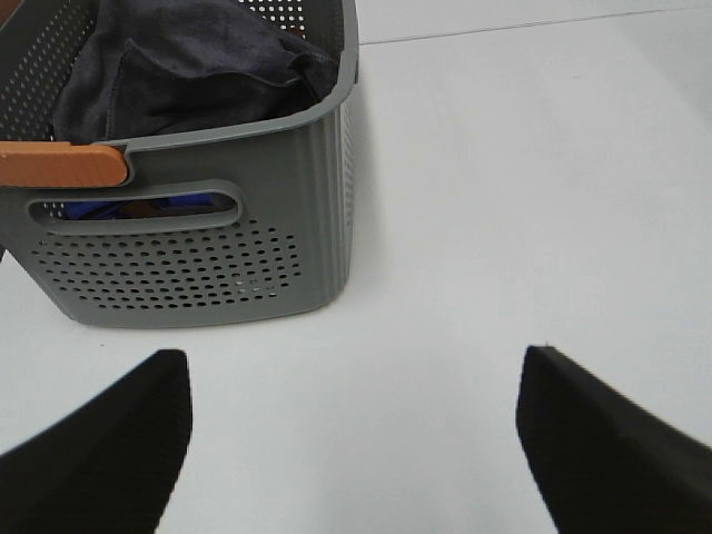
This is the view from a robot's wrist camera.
**Question:** Do you have the basket in sight?
**Answer:** Yep

